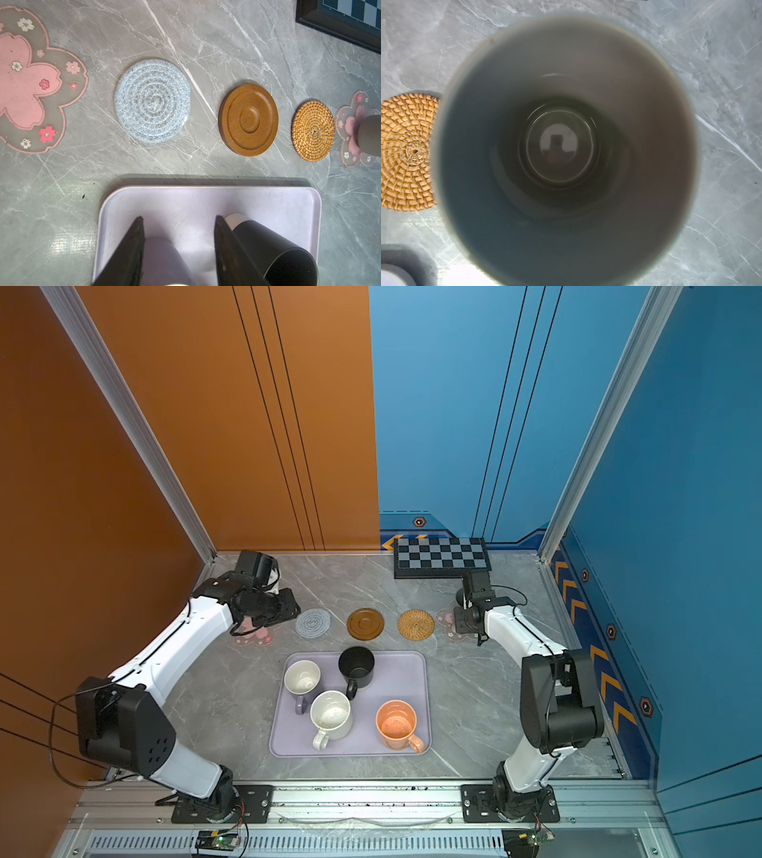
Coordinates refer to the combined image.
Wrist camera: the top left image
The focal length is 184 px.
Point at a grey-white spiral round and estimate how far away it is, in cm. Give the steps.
Location: (152, 101)
Edges: (114, 101), (190, 101)
Apparent span = 190 - 114 = 76 px
Physical span ≈ 10.4 cm
Distance from the camera = focal length × physical span / apparent span = 184 × 10.4 / 76 = 25.2 cm
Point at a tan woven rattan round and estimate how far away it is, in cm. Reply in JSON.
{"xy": [313, 130], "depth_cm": 34.6}
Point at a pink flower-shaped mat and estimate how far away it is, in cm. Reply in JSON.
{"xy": [5, 80], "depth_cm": 20.4}
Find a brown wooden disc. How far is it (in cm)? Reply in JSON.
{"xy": [248, 120], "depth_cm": 30.1}
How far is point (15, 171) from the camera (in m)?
0.21
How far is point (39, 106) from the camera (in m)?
0.21
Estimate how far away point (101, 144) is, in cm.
23.7
